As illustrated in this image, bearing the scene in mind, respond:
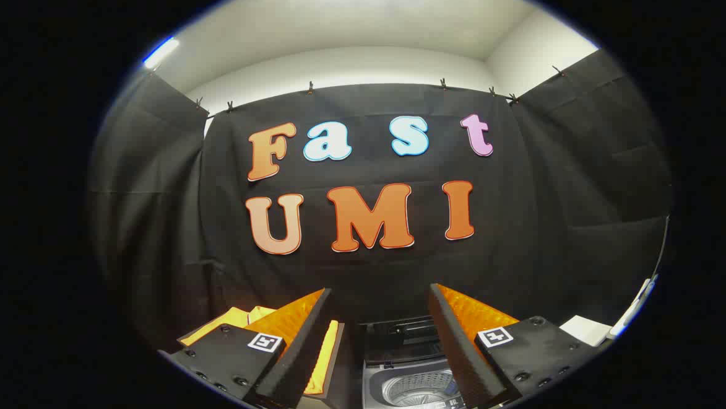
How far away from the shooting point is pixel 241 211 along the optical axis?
0.885 metres

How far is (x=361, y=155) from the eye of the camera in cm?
91.8

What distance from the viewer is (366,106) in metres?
0.958

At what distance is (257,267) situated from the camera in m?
0.865

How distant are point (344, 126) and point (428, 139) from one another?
1.433ft

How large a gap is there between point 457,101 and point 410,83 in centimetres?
33.7

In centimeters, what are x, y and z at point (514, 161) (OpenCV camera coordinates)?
(91.8, -30.7, 92.9)

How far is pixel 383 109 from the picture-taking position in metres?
0.957

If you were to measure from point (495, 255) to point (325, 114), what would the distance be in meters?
1.260

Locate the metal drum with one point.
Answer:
(421, 390)

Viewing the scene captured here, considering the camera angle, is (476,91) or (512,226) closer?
(512,226)

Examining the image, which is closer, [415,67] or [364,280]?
[364,280]

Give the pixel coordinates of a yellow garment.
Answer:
(235,320)

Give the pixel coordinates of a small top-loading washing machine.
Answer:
[377,383]

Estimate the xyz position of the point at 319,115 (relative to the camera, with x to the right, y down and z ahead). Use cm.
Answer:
(-24.4, -54.0, 94.8)

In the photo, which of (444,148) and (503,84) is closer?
(444,148)

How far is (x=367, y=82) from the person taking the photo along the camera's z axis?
1025 mm

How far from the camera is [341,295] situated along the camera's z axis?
85.2 centimetres

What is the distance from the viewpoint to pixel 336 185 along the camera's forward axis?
0.895 meters

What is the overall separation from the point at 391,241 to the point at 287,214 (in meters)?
0.498
